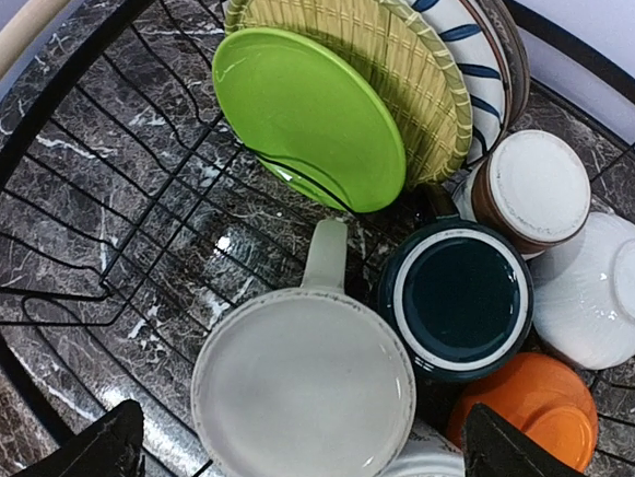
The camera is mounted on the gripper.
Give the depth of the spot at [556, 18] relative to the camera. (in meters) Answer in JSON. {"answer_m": 0.253}
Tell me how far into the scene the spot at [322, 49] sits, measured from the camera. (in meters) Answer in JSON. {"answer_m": 0.167}
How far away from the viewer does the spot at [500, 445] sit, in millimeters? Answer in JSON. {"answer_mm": 74}
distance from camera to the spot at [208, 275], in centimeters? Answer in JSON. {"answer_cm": 29.4}
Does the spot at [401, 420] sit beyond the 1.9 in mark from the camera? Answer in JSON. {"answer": true}
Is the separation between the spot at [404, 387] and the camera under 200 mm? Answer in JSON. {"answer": true}
